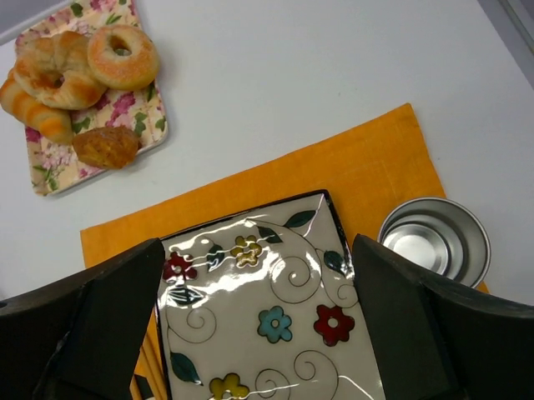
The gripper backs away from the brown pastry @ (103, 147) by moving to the right.
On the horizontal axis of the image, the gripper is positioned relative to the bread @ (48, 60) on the right.
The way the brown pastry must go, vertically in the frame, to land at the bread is up.
